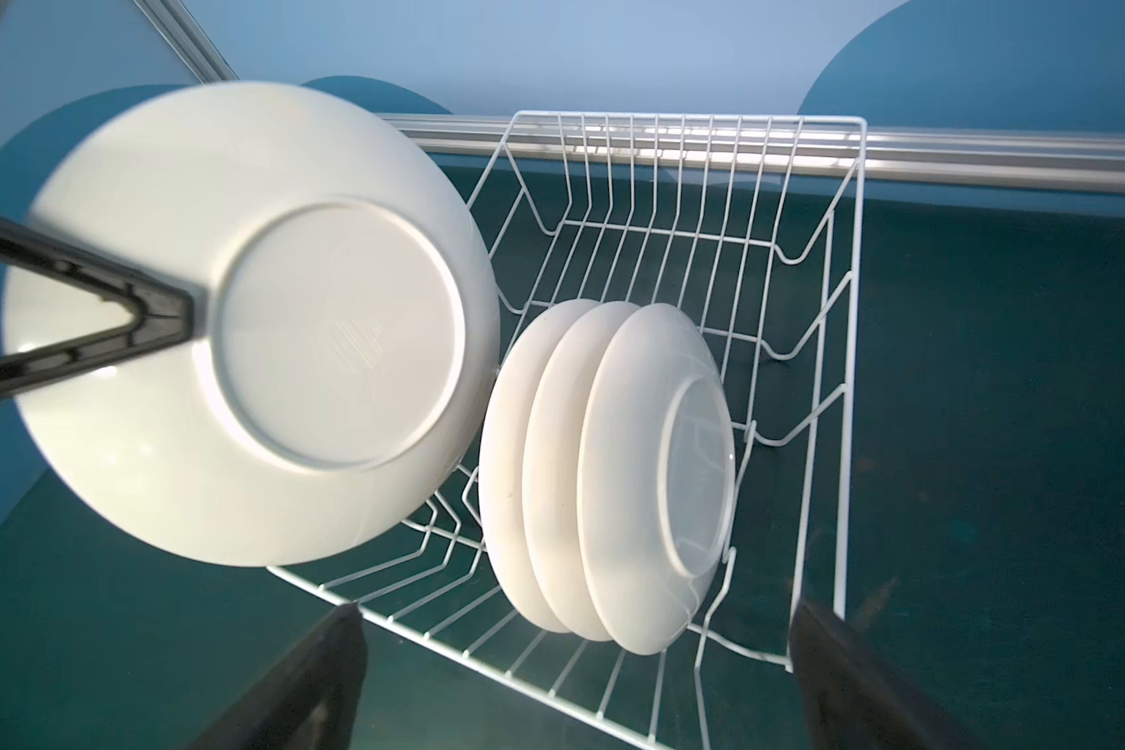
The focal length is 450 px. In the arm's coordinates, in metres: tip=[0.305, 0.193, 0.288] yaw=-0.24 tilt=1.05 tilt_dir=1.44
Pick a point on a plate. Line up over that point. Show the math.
Plate: pixel (654, 462)
Where the gripper would land: (624, 649)
Gap right in the image ≈ 0.026 m
Gap up in the image ≈ 0.077 m
Image right, in the arm's axes = (cos(yaw), sin(yaw)) = (cos(-0.24), sin(-0.24)) = (0.971, -0.238)
Image up, in the arm's axes = (-sin(yaw), cos(yaw)) = (0.238, 0.971)
Move = gap right * image right + gap up * image up = 0.026 * (0.971, -0.238) + 0.077 * (0.238, 0.971) = (0.044, 0.069) m
New position = tip + move = (0.305, 0.193) + (0.044, 0.069) = (0.349, 0.262) m
Distance to move = sqrt(0.044^2 + 0.069^2) = 0.082 m
Lined up to begin with (within 0.02 m)? 0.082 >= 0.02, so no
